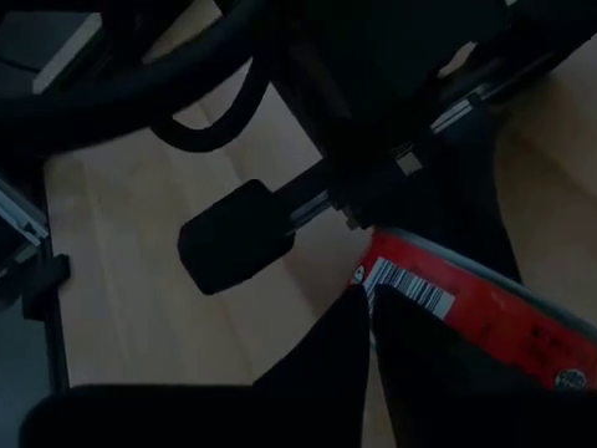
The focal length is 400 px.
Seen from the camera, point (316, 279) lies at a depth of 22 cm.
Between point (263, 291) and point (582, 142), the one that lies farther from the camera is point (263, 291).
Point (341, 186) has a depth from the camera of 15 cm.
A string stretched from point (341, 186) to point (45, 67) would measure 57 cm.
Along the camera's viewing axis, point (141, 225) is 33 cm out.
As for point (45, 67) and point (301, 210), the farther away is point (45, 67).
